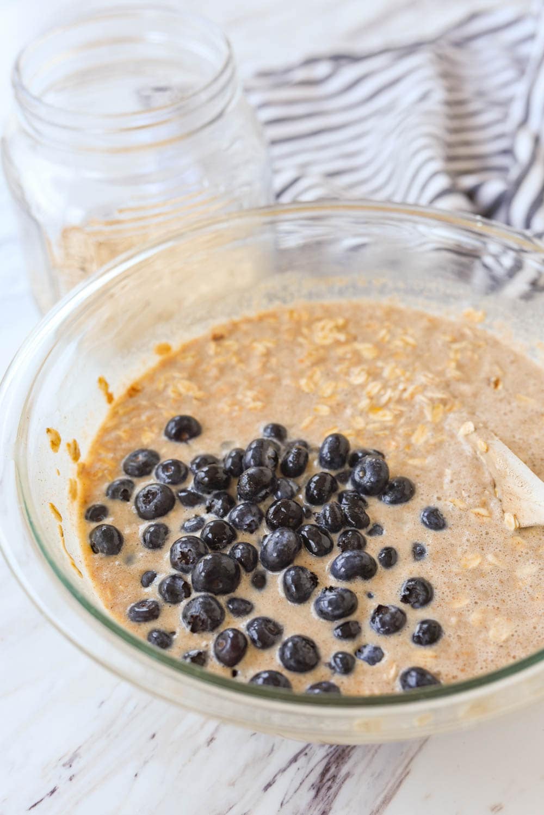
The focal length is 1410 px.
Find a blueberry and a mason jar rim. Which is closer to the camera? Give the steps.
Blueberry: at (216, 574), depth ≈ 48.5 cm
Mason jar rim: at (125, 119), depth ≈ 56.4 cm
Comparison: 48.5 < 56.4
Closer to the camera: blueberry
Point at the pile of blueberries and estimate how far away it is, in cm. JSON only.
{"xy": [273, 548], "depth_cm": 49.2}
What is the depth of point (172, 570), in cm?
50.3
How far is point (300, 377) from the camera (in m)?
0.58
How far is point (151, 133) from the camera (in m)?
0.57
